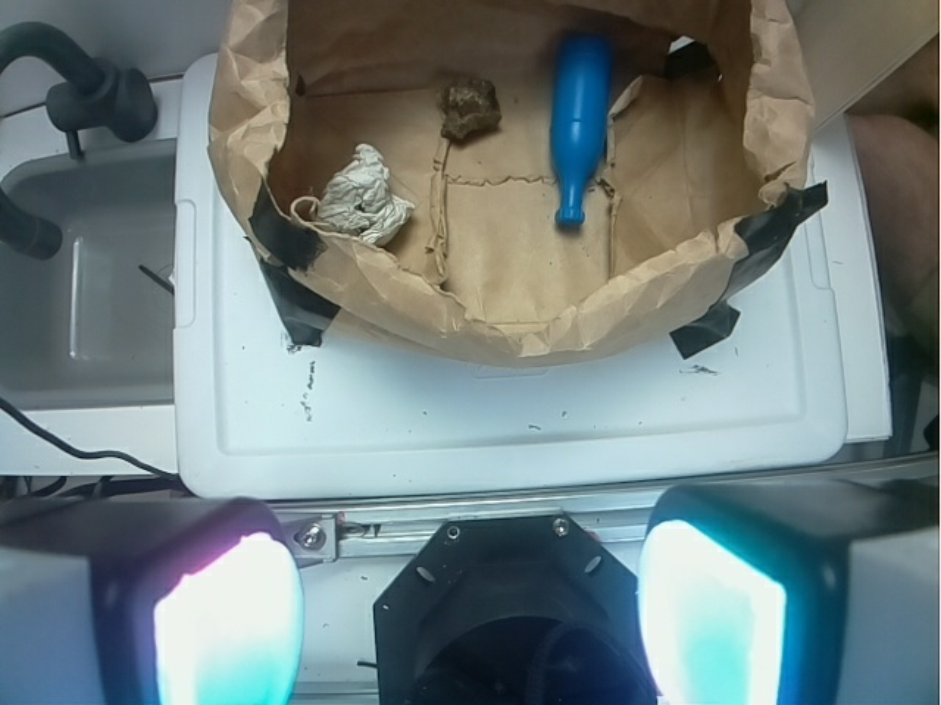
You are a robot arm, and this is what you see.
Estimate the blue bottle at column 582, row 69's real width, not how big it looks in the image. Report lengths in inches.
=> ~1.2 inches
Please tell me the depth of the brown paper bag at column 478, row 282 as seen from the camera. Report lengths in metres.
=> ~0.297 metres
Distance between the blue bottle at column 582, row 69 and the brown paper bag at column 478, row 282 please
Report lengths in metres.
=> ~0.139 metres
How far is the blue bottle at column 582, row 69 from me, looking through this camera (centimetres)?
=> ~27.6 centimetres
